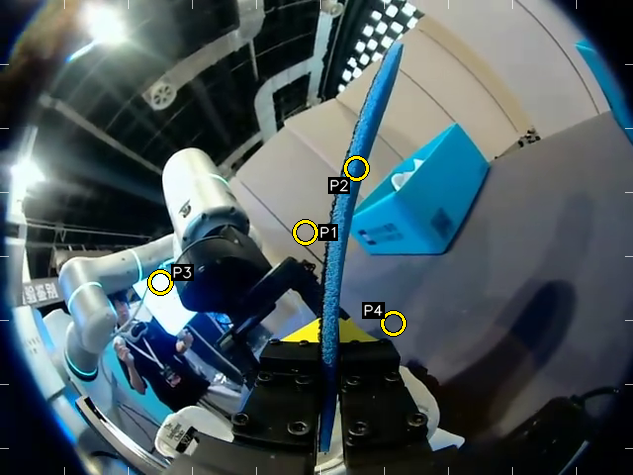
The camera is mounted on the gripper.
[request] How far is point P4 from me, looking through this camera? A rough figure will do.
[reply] Approximately 30 centimeters.
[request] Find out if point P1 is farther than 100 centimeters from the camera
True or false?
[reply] True.
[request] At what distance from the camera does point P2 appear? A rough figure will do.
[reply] Approximately 7 centimeters.
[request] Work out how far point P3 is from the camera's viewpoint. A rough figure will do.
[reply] Approximately 134 centimeters.
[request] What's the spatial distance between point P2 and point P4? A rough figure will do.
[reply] Approximately 29 centimeters.
